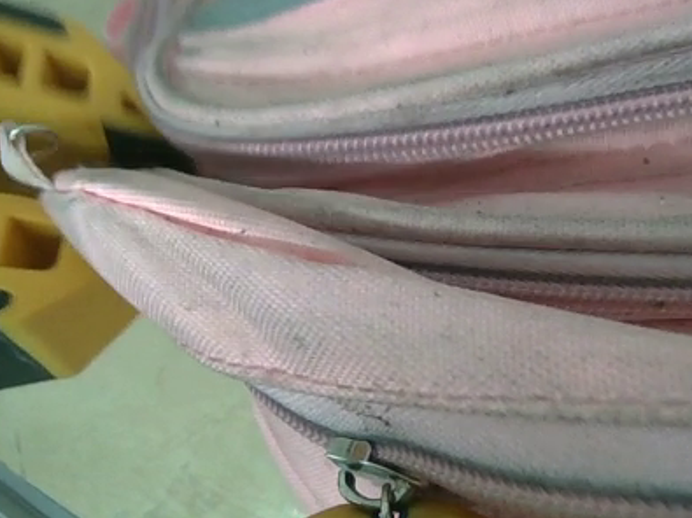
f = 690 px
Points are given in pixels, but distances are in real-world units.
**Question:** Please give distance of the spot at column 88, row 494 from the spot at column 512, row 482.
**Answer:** 33.2 centimeters

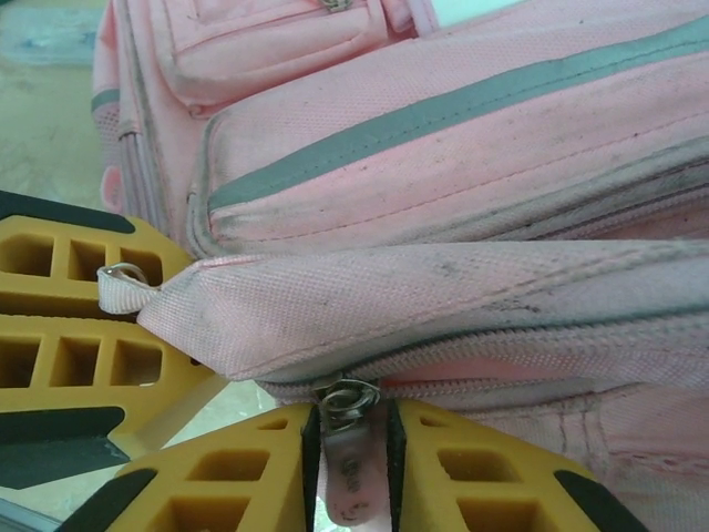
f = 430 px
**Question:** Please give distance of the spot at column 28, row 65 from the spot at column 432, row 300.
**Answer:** 42.6 centimeters

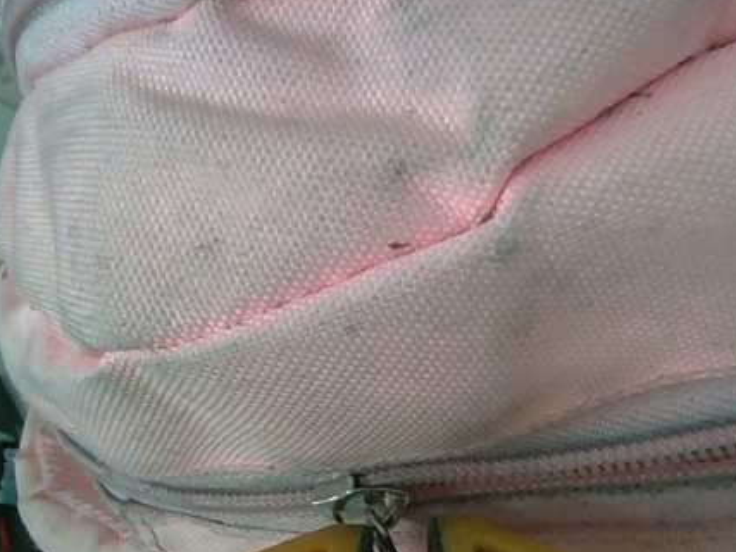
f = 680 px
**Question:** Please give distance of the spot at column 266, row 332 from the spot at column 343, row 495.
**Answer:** 3.3 centimeters

